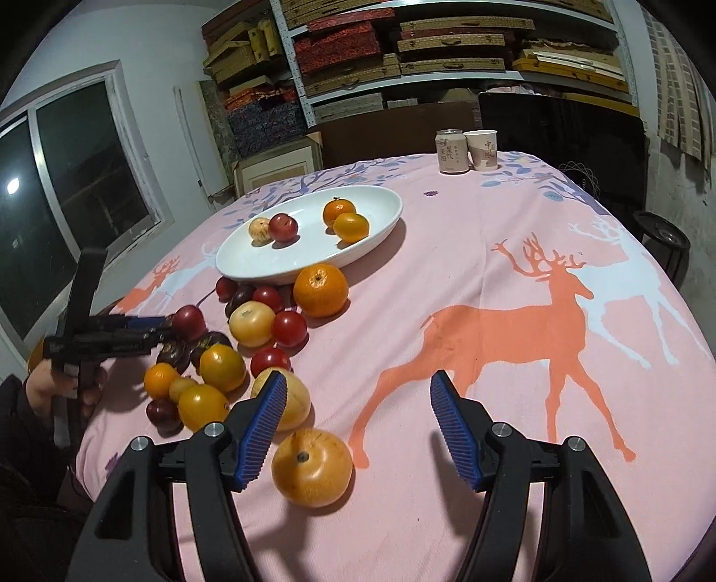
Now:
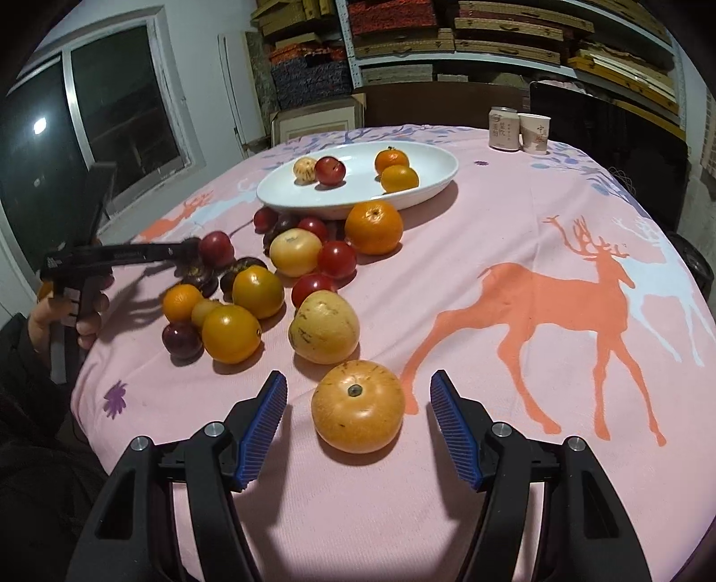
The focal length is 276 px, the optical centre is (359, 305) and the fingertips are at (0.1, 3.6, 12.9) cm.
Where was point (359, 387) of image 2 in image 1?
[306, 454]
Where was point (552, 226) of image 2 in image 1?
[500, 253]
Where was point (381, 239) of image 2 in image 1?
[326, 304]
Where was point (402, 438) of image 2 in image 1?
[356, 489]
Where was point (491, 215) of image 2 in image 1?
[438, 252]
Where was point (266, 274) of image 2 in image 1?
[227, 351]
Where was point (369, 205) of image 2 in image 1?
[312, 271]
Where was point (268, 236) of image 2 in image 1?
[228, 307]
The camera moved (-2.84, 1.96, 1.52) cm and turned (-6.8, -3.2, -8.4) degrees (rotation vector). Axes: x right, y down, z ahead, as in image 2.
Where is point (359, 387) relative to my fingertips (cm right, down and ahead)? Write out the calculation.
Match in image 1: (306, 454)
Lens distortion: too large to triangulate
Depth by eye ≈ 11.1 cm
Right of the camera = (x − centre x) × depth ÷ focal length = (359 − 359) × 11.1 ÷ 276 = 0.0 cm
Down from the camera = (y − centre y) × depth ÷ focal length = (387 − 305) × 11.1 ÷ 276 = 3.3 cm
From the fingertips = (right, down, depth) − fingertips = (0.0, 3.3, 11.1) − (0.1, 3.6, 12.9) = (-0.1, -0.3, -1.8) cm
Between the fingers? yes
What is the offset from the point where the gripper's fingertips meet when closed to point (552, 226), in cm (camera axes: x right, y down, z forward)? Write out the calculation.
Match in image 1: (500, 253)
Lens distortion: too large to triangulate
Depth by eye ≈ 21.4 cm
Right of the camera ≈ 18.9 cm
Down from the camera ≈ -7.7 cm
From the fingertips = (right, down, depth) − fingertips = (18.9, -7.7, 21.4) − (0.1, 3.6, 12.9) = (18.8, -11.3, 8.5) cm
Between the fingers? no
